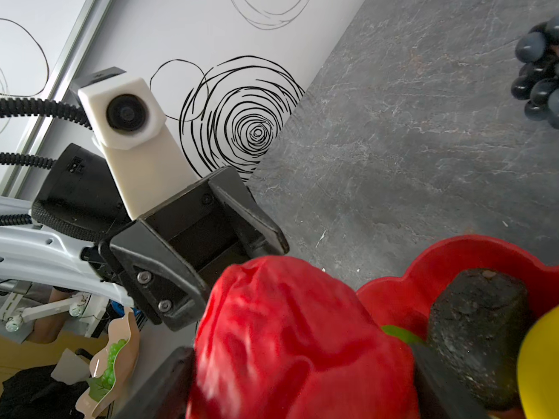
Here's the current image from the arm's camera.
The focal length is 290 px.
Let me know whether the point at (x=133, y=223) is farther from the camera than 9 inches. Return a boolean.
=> False
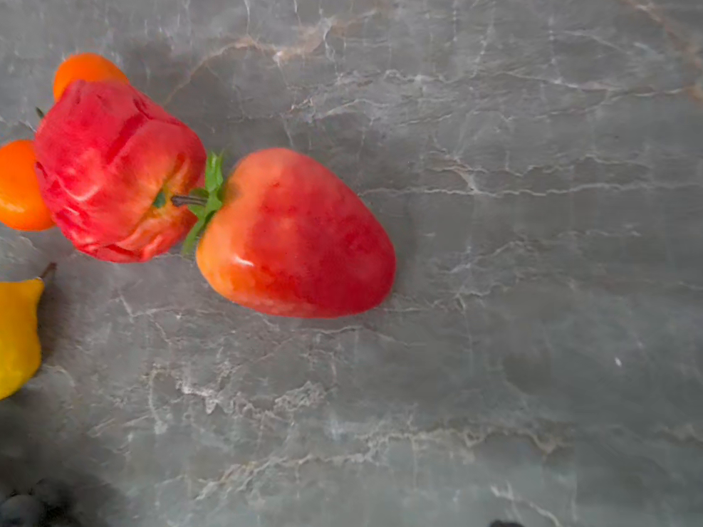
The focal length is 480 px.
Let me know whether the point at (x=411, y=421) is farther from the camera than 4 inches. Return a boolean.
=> True
